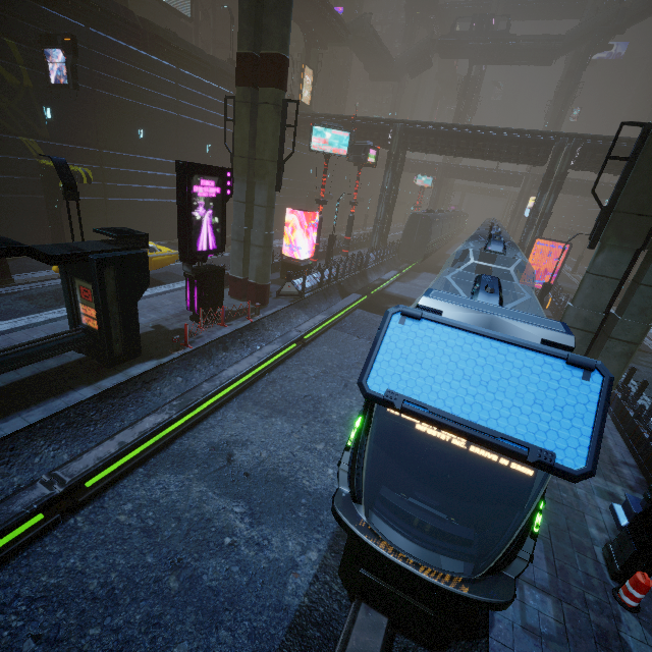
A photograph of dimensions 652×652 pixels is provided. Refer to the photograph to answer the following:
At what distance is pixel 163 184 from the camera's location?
24656 millimetres

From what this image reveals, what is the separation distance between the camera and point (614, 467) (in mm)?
9258

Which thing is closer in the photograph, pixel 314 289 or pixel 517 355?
pixel 517 355

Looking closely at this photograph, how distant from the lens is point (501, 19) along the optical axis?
216 feet

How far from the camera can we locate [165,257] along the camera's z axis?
16891mm

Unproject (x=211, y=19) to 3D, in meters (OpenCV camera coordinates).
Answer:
(-12.82, -34.25, 36.47)

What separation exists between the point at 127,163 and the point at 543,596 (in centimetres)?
2823

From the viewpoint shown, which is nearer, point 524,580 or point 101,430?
point 524,580

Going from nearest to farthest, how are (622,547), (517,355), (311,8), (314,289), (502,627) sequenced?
(517,355)
(502,627)
(622,547)
(314,289)
(311,8)

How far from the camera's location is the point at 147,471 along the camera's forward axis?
8.15 m

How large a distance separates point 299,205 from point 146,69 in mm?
22710

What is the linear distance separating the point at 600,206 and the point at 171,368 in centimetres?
1431

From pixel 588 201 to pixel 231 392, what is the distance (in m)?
83.3

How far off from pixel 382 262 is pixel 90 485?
2843 cm

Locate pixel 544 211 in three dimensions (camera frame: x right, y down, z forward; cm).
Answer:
(1958, -1027, 2920)

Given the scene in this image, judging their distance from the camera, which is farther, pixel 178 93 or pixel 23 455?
pixel 178 93

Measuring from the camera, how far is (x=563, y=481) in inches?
332

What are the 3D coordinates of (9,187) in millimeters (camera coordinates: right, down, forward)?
(-16435, -7172, 16938)

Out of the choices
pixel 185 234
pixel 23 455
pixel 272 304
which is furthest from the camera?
pixel 272 304

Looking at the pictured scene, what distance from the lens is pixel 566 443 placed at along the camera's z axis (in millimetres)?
3457

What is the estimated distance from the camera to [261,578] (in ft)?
20.9

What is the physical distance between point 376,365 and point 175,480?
665 centimetres

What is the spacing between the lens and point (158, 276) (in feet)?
59.6
